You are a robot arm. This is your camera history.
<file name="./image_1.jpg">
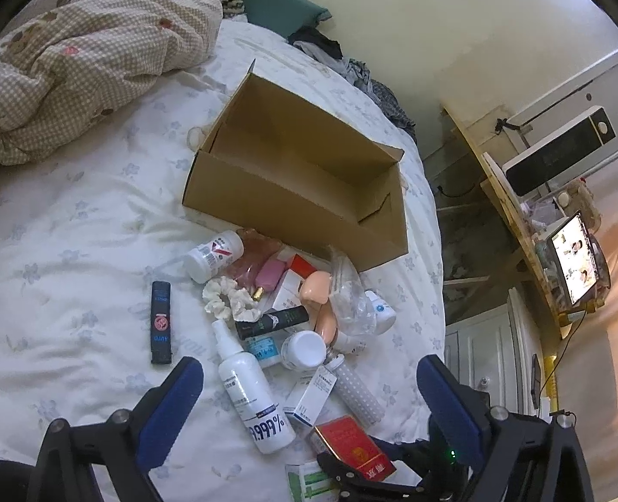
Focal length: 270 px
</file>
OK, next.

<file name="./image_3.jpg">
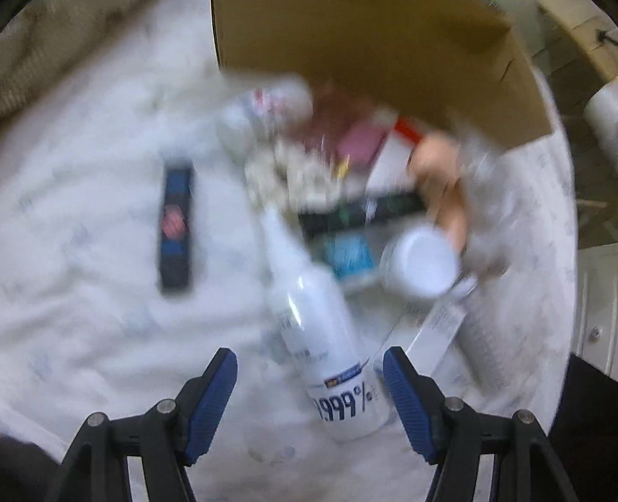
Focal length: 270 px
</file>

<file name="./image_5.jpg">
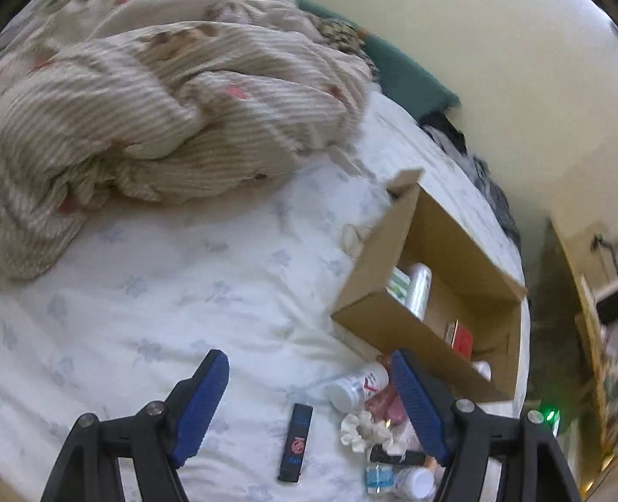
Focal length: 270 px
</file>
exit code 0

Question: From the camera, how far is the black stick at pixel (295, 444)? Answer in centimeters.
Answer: 18.5

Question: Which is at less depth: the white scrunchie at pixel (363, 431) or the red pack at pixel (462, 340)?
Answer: white scrunchie

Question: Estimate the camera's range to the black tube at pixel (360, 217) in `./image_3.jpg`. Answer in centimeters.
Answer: 13.1

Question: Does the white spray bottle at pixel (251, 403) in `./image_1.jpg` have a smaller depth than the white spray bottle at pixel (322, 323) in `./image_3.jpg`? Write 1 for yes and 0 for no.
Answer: 0

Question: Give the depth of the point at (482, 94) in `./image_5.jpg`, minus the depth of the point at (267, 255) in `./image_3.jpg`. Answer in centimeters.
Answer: 60.1

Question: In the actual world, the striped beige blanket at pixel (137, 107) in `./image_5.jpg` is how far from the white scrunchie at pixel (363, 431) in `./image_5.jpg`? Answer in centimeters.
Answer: 35.7

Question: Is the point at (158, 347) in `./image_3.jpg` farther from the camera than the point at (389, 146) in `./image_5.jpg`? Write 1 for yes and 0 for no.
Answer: 0

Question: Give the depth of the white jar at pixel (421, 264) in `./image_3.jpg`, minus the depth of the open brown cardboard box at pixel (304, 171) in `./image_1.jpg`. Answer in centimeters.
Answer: -30.6

